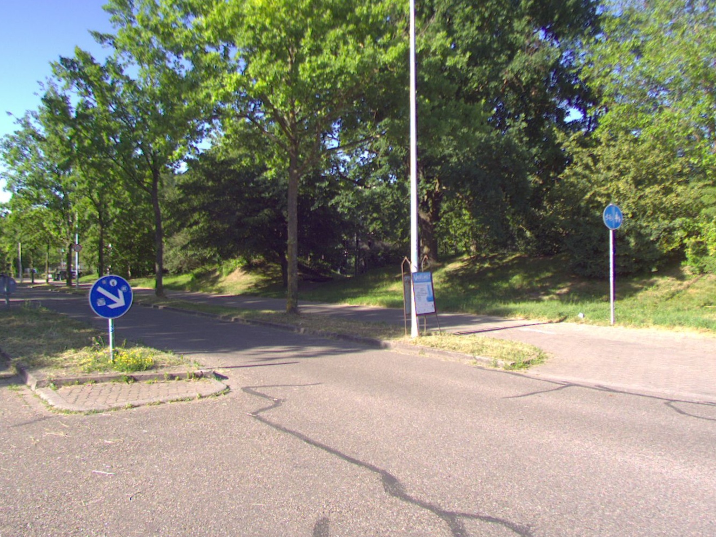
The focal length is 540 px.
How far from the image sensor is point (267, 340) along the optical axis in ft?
37.3

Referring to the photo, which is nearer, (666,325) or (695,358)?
(695,358)

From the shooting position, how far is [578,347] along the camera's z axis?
998 centimetres

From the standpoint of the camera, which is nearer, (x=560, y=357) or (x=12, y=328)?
(x=560, y=357)

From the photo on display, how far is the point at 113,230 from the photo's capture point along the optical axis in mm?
46240

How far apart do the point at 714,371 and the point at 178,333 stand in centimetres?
1017

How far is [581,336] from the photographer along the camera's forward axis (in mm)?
11110

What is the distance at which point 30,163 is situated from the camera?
137ft

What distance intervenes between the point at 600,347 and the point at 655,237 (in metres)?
12.2

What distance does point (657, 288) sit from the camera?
1841cm

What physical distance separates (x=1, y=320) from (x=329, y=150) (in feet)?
34.7

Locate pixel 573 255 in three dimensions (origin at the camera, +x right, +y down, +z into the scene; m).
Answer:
(7.96, -0.47, 20.48)

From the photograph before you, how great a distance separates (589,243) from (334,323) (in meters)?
10.9

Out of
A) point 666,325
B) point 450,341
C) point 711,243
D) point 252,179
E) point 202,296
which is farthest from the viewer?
point 202,296

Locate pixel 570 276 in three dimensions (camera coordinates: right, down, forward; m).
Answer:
(8.09, 0.28, 21.15)

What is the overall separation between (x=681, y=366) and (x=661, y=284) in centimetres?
1156

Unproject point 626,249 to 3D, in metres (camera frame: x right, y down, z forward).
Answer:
(9.27, -0.66, 19.24)

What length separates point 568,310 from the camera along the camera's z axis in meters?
14.7

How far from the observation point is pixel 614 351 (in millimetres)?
9523

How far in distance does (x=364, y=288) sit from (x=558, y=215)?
31.5 feet

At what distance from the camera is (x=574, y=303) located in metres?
16.8

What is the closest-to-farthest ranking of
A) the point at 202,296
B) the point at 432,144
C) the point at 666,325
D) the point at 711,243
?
the point at 666,325
the point at 432,144
the point at 711,243
the point at 202,296

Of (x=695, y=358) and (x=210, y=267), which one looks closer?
(x=695, y=358)
